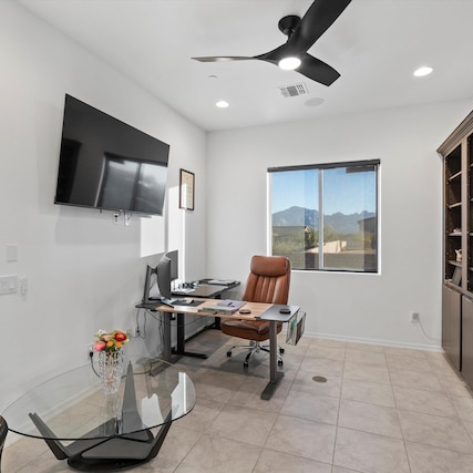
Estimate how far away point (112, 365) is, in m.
1.88
